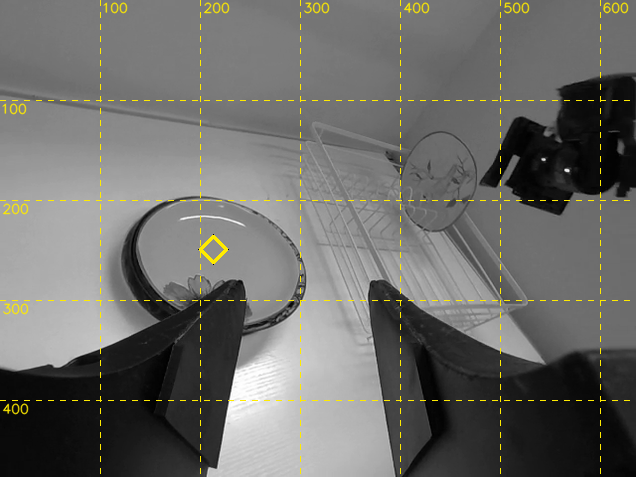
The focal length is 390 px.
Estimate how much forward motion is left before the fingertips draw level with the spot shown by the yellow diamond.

230 mm

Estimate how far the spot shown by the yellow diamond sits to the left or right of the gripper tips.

131 mm to the left

